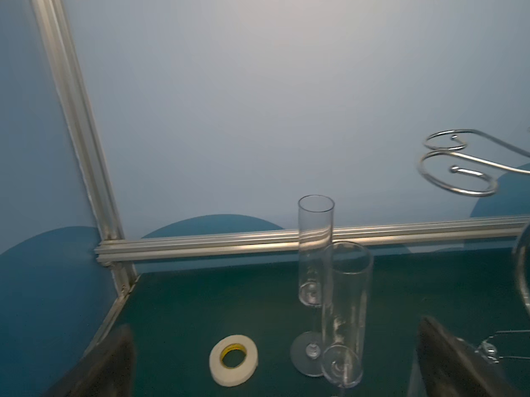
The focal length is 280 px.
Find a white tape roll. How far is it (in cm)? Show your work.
Pixel: (229, 377)
Edges: (209, 366), (257, 354)
Apparent size = sqrt((257 - 209)^2 + (366 - 354)^2) = 49 px
Real size ≈ 7.2 cm
Depth = focal length * real size / apparent size = 280 * 7.2 / 49 = 41.1 cm
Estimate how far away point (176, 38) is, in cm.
48.6
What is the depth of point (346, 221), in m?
0.62
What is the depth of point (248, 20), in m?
0.48
